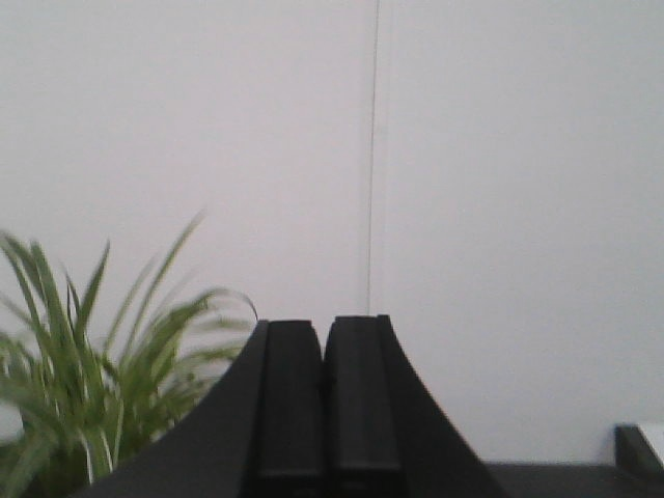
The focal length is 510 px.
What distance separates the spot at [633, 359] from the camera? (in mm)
I'd say 958 mm.
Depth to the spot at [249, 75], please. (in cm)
The spot at [249, 75] sits about 93.5 cm away.
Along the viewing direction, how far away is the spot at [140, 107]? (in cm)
That's 92.3 cm.
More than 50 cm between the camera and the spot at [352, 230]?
yep
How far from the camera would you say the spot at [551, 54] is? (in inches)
The camera is 38.4 in from the spot at [551, 54].
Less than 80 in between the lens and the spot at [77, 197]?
yep
